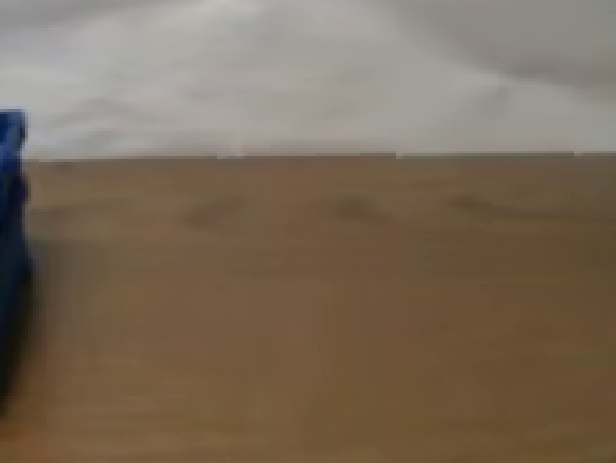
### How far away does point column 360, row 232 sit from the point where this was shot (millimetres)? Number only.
524

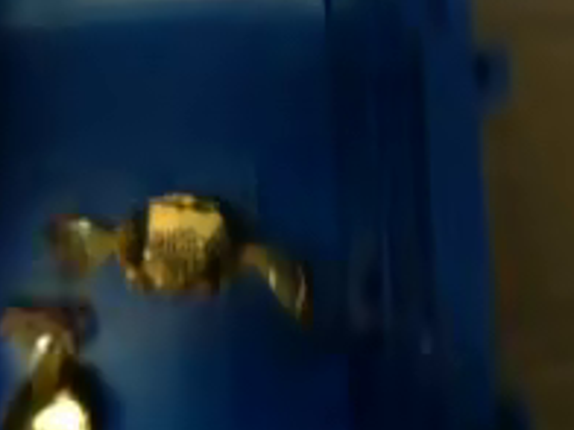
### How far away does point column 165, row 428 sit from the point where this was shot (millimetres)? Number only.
206

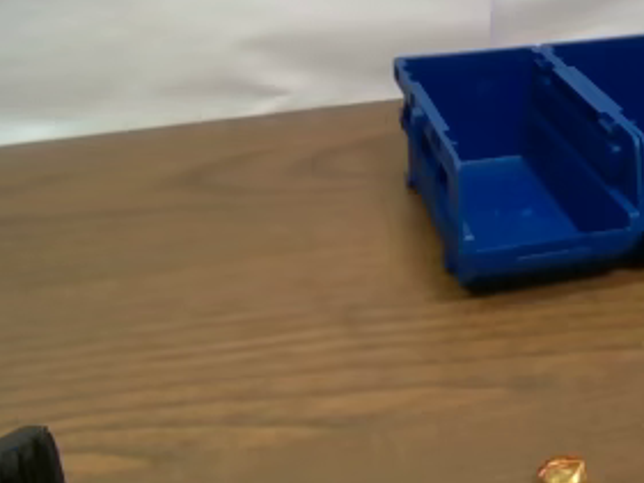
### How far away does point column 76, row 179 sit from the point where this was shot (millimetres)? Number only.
553

